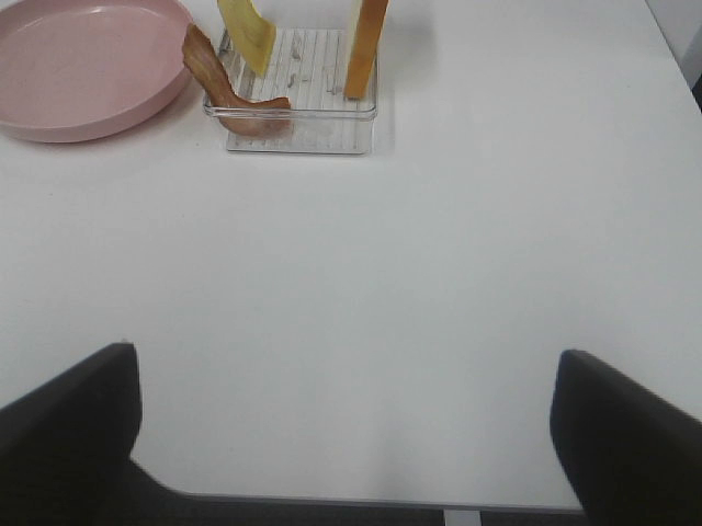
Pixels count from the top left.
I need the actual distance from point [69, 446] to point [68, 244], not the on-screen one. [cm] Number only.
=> 34.8
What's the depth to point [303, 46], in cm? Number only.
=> 52.7
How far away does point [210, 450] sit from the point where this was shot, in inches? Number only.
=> 12.4
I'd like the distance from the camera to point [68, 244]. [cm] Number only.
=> 39.9
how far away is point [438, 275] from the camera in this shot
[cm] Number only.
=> 38.1
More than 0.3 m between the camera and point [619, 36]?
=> Yes
